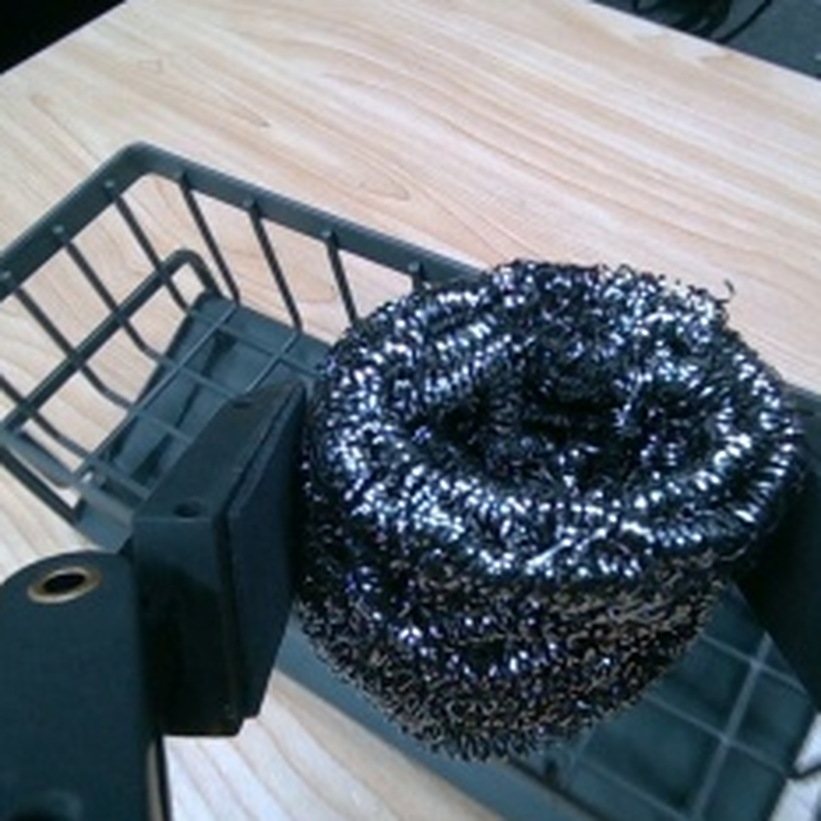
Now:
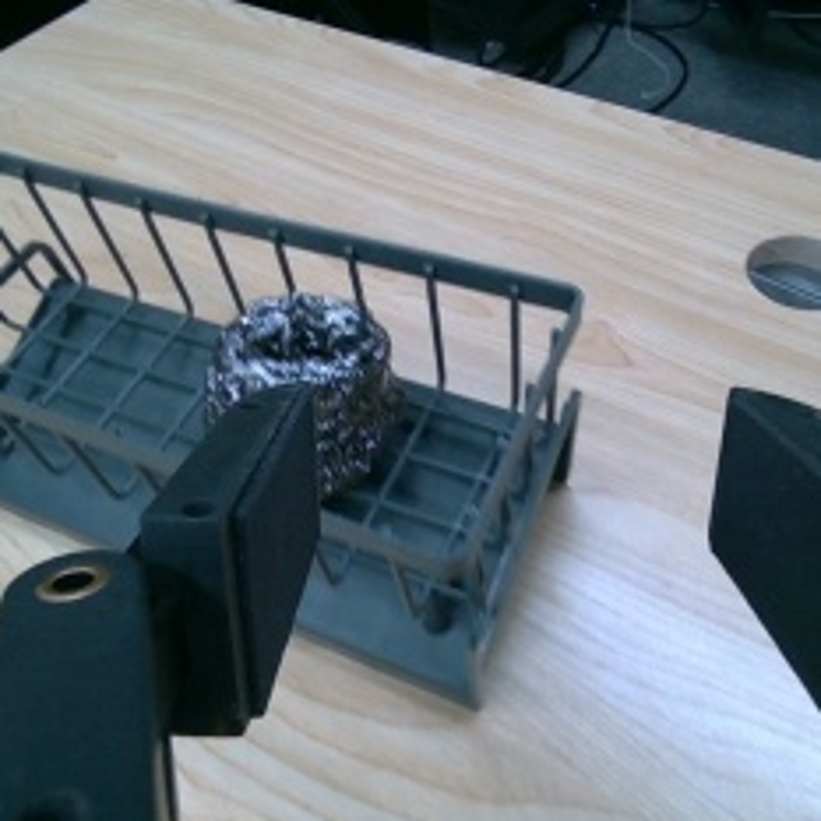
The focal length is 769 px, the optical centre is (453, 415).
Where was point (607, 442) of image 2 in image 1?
out of view
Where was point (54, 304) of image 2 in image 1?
[199, 328]
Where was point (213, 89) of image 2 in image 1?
[381, 48]
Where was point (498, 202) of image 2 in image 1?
[730, 224]
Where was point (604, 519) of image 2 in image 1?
out of view
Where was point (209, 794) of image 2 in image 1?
out of view
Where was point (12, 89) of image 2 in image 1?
[157, 34]
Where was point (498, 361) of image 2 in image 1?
hidden
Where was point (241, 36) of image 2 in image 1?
out of view
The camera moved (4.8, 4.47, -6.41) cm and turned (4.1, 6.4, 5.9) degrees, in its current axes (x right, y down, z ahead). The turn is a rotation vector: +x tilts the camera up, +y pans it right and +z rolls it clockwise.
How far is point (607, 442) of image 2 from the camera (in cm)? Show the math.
Same point in image 1: out of view, so can't triangulate
Estimated depth: about 30.4 cm
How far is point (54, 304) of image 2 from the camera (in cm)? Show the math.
Same point in image 1: (199, 328)
Lens distortion: small
With the camera's turn undone = (199, 328) rotated by (-4.1, -6.4, -5.9) degrees = (96, 413)
Parallax in y = 413 - 304 = 109 px
Pixels from centre = 413 - 415 = -2 px
Depth = (focal length * move down - pixels from centre * move ahead) / parallax = (769 * 4.47 - (-2) * (-6.41)) / 109 = (3437.43 - 12.82) / 109 = 3424.61 / 109 = 31.4 cm
